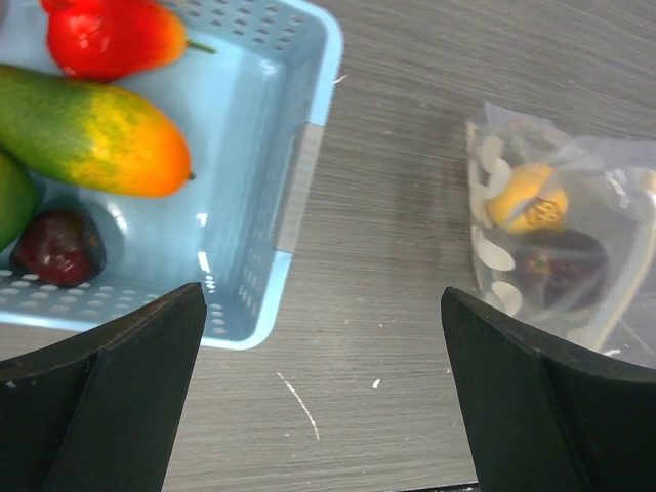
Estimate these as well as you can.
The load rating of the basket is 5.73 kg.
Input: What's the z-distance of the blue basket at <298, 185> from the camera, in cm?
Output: 24.3 cm
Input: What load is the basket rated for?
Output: The basket is rated for a load of 5.73 kg.
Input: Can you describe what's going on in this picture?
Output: A gripper with two dark fingers is held above a grey wood-grain surface. On the left is a plastic basket holding several fruit- or vegetable-like items, including a long green and orange one. On the right is a translucent bag with a yellow-orange item and a dark item inside.
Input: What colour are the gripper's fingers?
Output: Black
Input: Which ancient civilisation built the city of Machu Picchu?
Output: Machu Picchu was built by the Inca civilisation.
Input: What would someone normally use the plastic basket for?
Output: Holding or storing items
